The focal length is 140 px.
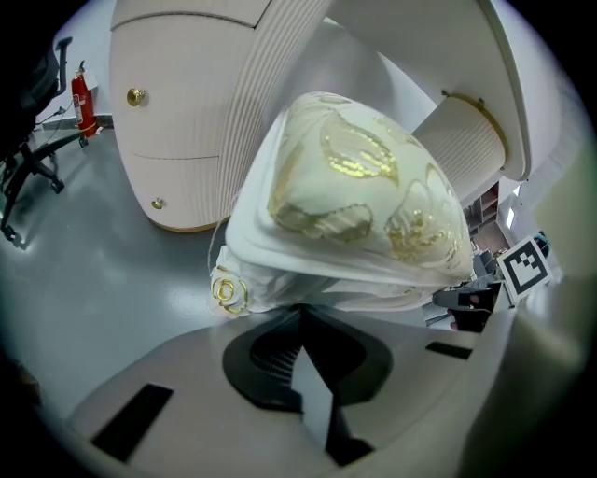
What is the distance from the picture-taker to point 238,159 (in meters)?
0.265

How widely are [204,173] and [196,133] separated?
0.088 metres

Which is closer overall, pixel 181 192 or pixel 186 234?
pixel 181 192

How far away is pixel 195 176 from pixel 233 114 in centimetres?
13.8

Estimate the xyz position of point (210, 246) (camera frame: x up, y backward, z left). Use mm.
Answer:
(-24, -371, 256)

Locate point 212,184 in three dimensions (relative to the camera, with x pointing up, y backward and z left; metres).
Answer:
(0.117, -0.268, 0.187)

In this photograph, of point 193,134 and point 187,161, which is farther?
point 187,161

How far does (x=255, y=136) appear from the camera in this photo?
0.816ft

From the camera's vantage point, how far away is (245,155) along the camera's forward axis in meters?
0.272

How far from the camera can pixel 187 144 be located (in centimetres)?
16.5

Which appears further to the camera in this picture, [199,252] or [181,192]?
[199,252]

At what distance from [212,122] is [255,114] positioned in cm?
8.1

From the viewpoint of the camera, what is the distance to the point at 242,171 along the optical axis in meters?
0.308

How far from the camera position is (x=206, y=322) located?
0.276 meters

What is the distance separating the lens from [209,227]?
383mm

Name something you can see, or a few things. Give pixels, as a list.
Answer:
- gold knob (136, 96)
- red fire extinguisher (82, 98)
- gold rosette (228, 291)

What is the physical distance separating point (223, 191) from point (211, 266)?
203mm

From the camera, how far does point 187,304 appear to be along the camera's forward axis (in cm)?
27.3
